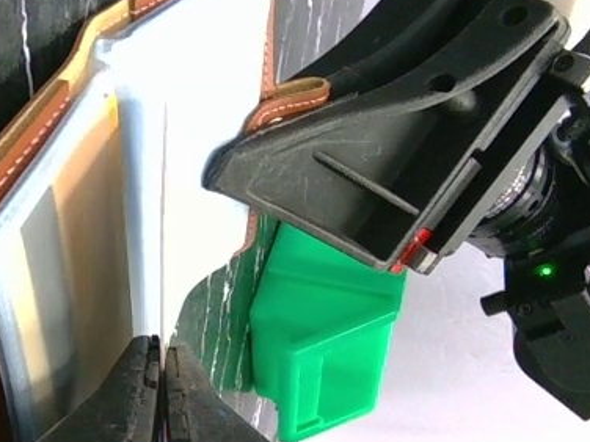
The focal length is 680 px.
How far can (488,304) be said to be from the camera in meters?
0.347

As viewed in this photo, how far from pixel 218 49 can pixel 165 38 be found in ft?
0.085

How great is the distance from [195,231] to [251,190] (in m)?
0.026

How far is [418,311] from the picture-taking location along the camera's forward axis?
30.06 inches

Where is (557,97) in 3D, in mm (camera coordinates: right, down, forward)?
(85, -40, 247)

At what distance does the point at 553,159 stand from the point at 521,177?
3.5 cm

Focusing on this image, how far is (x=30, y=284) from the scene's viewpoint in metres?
0.103

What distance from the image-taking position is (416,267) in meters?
0.253

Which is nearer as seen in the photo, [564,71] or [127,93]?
[127,93]

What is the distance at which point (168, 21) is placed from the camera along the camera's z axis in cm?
15.4

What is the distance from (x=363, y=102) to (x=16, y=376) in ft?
0.499

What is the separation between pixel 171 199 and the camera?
0.559 ft

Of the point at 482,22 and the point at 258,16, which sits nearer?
the point at 258,16

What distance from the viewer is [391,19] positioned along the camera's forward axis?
24.7cm

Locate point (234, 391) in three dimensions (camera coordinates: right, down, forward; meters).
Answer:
(-0.035, 0.098, 0.385)

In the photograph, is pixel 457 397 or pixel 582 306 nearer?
pixel 582 306

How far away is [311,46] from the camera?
422mm

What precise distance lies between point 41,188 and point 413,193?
6.27 inches

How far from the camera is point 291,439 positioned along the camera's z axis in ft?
1.412

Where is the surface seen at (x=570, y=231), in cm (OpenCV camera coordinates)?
(12.2, 0.5, 33.4)

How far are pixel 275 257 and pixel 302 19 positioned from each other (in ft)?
0.434

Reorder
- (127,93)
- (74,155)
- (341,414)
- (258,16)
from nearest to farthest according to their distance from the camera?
(74,155) < (127,93) < (258,16) < (341,414)

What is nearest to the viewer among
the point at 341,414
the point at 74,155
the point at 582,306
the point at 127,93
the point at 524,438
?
the point at 74,155
